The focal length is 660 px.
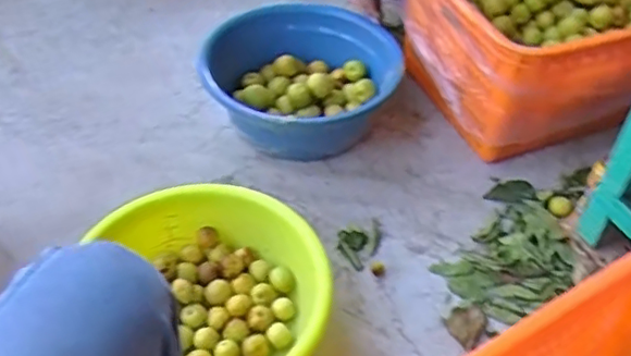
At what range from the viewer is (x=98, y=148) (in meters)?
1.11

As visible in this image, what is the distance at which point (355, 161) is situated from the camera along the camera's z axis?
1.16 meters

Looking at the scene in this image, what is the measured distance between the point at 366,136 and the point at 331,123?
13.0cm

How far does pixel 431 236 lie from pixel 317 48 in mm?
489

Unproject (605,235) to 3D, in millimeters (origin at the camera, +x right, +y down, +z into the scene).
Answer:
(388, 77, 877)

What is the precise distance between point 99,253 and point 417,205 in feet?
2.37

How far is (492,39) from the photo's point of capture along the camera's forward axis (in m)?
1.03

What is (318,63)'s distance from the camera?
1.33 m

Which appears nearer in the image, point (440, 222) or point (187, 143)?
point (440, 222)

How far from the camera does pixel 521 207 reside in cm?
108.7

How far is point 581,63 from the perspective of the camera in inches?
41.13

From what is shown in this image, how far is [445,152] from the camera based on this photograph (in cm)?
120.8

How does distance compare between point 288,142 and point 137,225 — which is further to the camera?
point 288,142

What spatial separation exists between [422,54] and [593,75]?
0.961ft

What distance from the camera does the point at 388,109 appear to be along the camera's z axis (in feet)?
4.09

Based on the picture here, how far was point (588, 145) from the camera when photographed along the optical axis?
46.51 inches

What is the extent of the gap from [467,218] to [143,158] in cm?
54.6

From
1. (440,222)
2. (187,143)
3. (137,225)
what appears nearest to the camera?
(137,225)

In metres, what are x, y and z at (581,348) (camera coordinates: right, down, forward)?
(0.298, 0.191, 0.737)

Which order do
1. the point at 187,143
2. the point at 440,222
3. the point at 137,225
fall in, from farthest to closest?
1. the point at 187,143
2. the point at 440,222
3. the point at 137,225

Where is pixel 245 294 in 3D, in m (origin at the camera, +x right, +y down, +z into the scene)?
(-0.096, 0.160, 0.919)

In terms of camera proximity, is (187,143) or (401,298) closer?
(401,298)

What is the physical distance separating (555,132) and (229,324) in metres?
0.65
